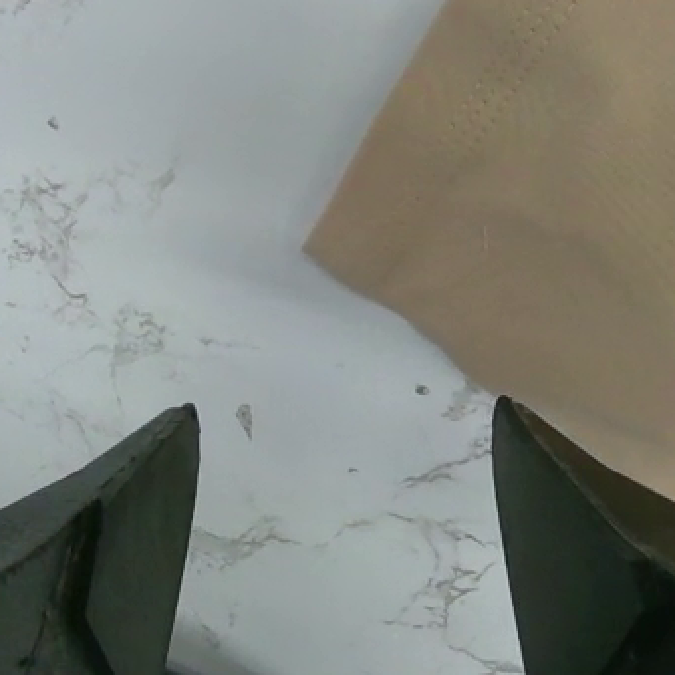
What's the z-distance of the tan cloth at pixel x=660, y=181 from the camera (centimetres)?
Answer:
16.0 centimetres
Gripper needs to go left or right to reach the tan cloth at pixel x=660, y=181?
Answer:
right
